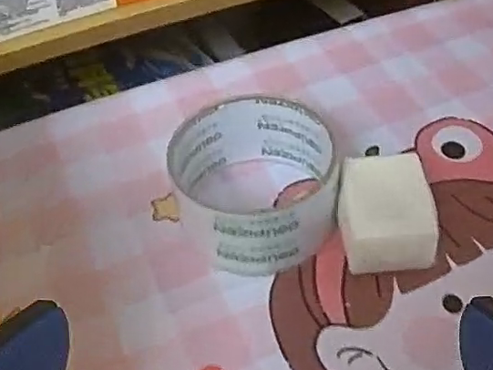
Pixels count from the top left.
If the column index for the block @ x=388, y=207 were accidentally copied from the tape roll, would it be too small or too large, with columns numbered left to right?
1. too large
2. too small
2
Suppose the picture is shown in a mirror. Does the block @ x=388, y=207 then appear on the right?
1. yes
2. no
2
